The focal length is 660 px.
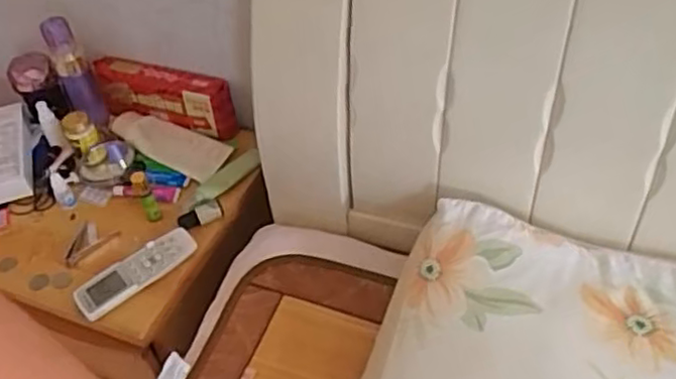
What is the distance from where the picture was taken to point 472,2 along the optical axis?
25.98 inches

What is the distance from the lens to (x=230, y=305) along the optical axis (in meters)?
0.75

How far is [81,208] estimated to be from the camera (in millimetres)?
920

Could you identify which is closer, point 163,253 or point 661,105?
point 661,105

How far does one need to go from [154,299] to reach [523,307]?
1.455ft

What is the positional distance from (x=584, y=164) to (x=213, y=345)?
434 millimetres

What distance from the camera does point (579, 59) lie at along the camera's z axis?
24.25 inches

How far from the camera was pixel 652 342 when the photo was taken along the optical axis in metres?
0.59

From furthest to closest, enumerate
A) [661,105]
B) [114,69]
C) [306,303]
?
[114,69] → [306,303] → [661,105]

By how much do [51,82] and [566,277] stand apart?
791mm

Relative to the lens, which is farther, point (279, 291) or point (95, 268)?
point (95, 268)

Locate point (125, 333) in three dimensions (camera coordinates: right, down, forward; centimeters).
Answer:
(-25.4, 17.2, 79.3)

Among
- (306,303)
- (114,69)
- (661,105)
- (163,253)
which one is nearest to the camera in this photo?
(661,105)

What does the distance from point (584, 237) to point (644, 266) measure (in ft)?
0.21

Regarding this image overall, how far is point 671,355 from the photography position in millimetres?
586

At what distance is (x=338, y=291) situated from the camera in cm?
76.2

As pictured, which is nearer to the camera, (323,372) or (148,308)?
(323,372)

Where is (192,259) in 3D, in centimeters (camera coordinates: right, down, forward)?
(-18.6, 8.9, 84.5)

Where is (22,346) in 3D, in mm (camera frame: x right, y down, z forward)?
(-157, 78, 329)

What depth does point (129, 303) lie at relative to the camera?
0.80 metres

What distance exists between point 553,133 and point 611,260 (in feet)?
0.47

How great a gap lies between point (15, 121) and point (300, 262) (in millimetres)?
506

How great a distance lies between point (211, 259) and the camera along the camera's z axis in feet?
2.81
